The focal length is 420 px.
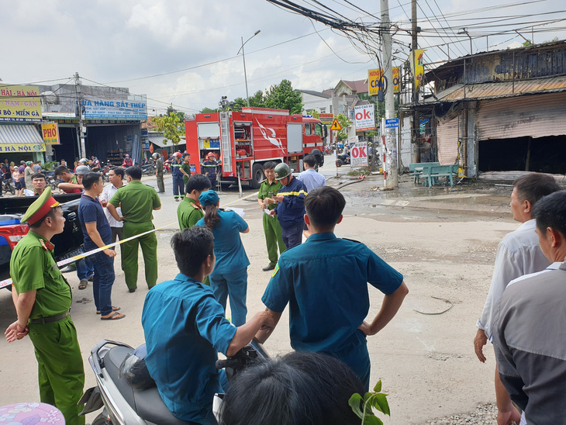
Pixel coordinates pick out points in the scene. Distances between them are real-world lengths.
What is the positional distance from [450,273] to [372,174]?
16.6m

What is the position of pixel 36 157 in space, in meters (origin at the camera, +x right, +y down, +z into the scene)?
(-15.38, -3.46, 26.47)

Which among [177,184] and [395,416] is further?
[177,184]

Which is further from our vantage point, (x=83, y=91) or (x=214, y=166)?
(x=83, y=91)

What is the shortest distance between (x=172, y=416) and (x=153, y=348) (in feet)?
1.14

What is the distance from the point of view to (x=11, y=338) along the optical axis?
2.90 meters

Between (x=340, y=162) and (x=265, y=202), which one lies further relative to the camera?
(x=340, y=162)

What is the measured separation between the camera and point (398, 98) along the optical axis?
59.7 ft

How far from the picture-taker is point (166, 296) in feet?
7.08

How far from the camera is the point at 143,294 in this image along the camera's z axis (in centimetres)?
624

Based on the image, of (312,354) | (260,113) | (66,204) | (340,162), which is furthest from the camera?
(340,162)

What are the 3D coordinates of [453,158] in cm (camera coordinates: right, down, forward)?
(710, -225, 1767)

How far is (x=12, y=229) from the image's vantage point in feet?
16.7

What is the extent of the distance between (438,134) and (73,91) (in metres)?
26.3

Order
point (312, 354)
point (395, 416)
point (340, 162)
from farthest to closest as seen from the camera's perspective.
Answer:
point (340, 162)
point (395, 416)
point (312, 354)

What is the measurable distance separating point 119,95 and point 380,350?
1442 inches

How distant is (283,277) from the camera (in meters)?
2.25

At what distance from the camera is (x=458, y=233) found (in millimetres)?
8805

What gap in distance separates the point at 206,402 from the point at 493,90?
16810mm

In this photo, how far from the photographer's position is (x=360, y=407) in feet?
3.84

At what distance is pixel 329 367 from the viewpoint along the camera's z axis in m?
1.22

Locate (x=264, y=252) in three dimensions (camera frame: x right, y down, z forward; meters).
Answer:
(-0.35, 0.76, 8.11)

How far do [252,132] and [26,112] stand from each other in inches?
664
